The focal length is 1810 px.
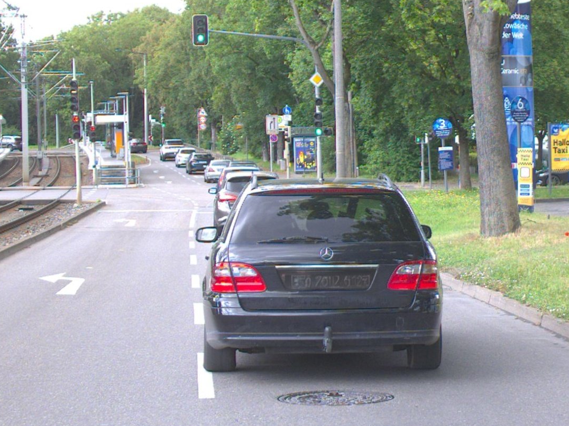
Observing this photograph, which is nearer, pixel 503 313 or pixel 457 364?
pixel 457 364

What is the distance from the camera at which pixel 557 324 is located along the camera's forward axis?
685 inches

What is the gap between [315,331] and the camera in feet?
40.4

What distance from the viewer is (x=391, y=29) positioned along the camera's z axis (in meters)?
57.8

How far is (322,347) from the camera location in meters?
12.3

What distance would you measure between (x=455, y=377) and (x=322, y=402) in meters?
1.61

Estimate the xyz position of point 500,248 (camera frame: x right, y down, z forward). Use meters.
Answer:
(3.32, 0.55, 27.75)

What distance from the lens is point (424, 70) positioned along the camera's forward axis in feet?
205

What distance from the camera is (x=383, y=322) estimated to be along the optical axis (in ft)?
40.4

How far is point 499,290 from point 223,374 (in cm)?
872

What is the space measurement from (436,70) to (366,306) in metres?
50.8

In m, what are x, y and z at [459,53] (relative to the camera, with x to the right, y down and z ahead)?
(5.97, -5.40, 61.40)

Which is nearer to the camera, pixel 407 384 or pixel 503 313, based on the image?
pixel 407 384

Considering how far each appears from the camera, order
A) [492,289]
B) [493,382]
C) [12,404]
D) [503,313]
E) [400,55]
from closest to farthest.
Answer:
[12,404]
[493,382]
[503,313]
[492,289]
[400,55]

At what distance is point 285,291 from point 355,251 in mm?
555

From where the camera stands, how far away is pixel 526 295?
65.3 feet

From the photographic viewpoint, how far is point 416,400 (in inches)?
482

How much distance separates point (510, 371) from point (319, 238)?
2.15 m

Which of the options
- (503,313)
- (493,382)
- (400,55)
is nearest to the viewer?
(493,382)

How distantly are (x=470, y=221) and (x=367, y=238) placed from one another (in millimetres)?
23688

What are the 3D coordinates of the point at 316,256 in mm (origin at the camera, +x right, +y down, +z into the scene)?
(218, 299, 12368)

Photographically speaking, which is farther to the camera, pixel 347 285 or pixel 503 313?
pixel 503 313

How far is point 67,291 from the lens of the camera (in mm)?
23182
